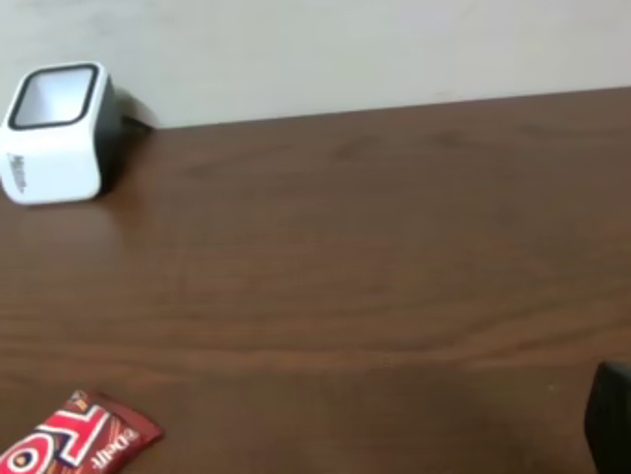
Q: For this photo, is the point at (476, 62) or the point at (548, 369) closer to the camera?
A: the point at (548, 369)
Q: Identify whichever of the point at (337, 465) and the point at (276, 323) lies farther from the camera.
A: the point at (276, 323)
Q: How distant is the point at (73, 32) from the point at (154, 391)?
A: ~38.1 cm
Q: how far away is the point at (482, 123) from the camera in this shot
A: ~53.5 cm
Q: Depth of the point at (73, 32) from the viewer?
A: ~54.1 cm
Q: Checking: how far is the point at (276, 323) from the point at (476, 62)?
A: ~33.5 cm
